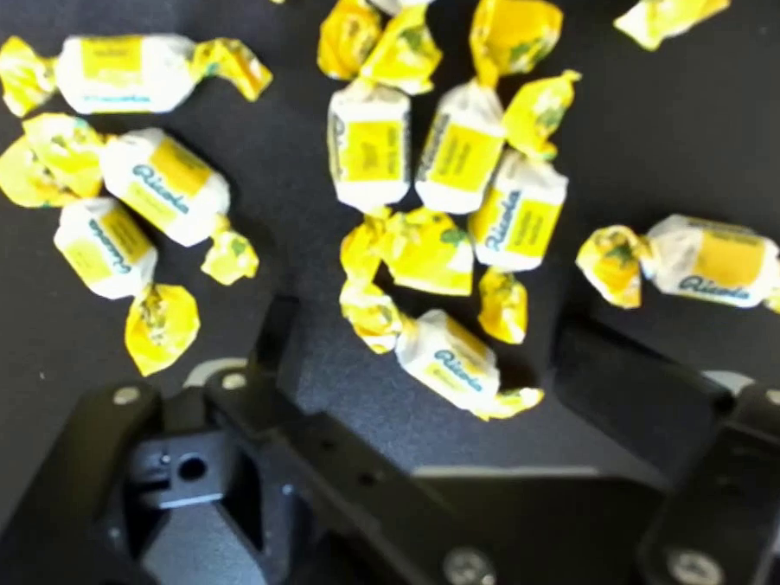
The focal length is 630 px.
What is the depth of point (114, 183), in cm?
13.6
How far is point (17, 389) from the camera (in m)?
0.18
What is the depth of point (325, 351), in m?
0.16
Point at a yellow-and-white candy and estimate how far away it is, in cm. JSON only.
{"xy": [157, 175], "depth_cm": 13.4}
